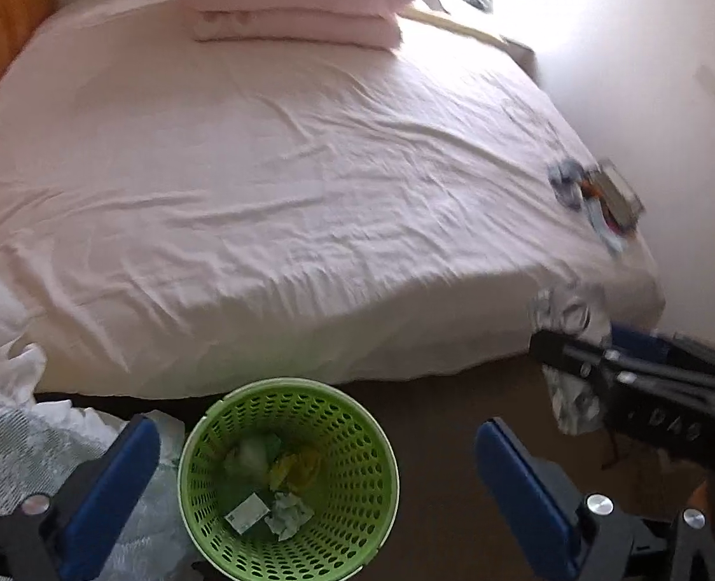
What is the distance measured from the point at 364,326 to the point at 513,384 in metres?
0.854

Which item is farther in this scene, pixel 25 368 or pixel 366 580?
pixel 366 580

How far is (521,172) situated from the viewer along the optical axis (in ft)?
3.064

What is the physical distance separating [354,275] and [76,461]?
1.488 feet

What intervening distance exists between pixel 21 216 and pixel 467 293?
794 mm

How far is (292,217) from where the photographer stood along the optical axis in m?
0.632

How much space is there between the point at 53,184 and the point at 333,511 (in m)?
0.755

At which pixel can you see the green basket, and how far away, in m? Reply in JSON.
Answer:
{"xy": [375, 529], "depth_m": 0.421}

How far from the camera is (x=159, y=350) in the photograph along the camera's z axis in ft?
1.578

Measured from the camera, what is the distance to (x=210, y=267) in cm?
53.9

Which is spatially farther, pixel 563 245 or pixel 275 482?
pixel 563 245

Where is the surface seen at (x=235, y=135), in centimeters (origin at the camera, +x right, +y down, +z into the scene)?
(-23.2, -30.7, 69.9)

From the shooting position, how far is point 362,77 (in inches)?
37.16

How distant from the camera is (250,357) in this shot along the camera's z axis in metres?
0.535

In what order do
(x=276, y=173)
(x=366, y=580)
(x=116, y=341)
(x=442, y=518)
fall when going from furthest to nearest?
(x=442, y=518)
(x=366, y=580)
(x=276, y=173)
(x=116, y=341)

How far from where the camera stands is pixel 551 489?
0.077 metres

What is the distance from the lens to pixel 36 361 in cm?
25.9

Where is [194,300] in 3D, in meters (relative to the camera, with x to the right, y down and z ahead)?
(-0.223, 0.012, 0.506)
